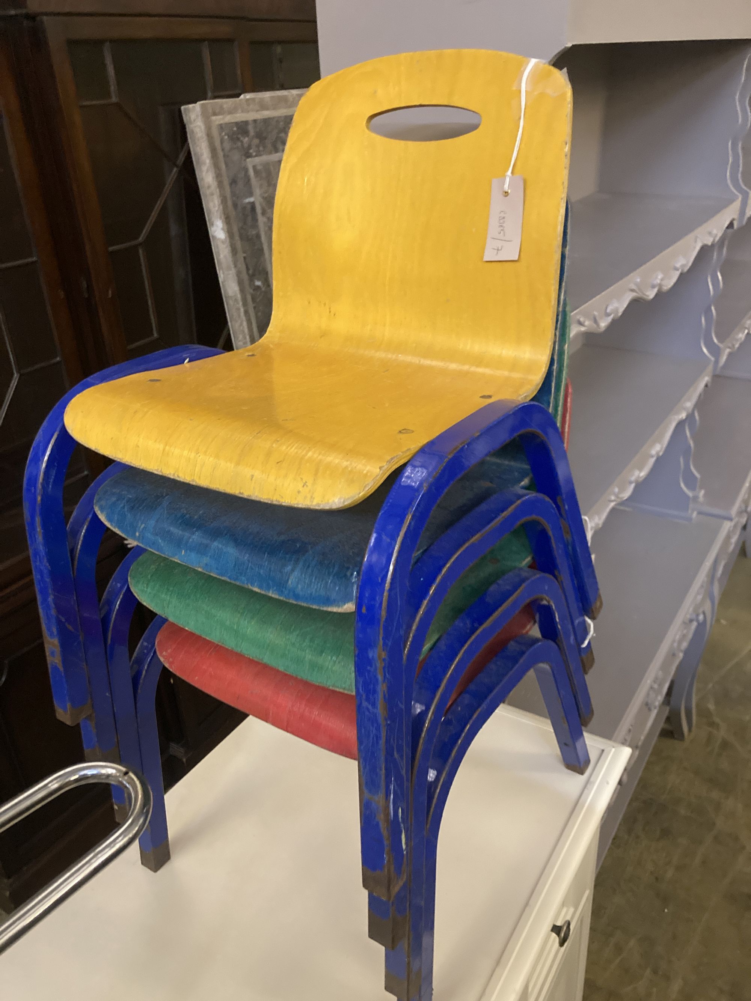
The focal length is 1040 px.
Could you estimate how far the blue plywood chair seat at (299, 532) is from the camera in inches? A rough figure will do. Write numbers in words.
thirty-one inches

Identify the larger of the paper price tag at (505, 219) and the blue curved chair leg at (395, 617).
the blue curved chair leg

Estimate depth: the paper price tag at (505, 219). (in inches) A rough figure will do. Write numbers in words.
thirty-five inches

